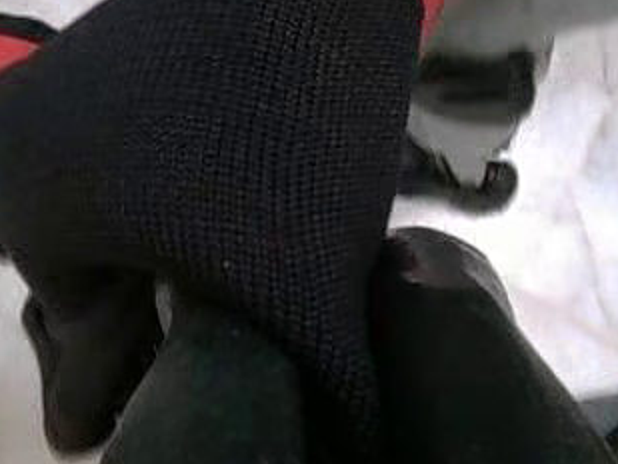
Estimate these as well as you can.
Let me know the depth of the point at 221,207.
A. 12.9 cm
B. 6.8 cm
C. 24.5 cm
B

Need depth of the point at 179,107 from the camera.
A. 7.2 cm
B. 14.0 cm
A

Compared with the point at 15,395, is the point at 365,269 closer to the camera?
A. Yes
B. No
A

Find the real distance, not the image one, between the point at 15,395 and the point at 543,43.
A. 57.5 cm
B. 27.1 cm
A

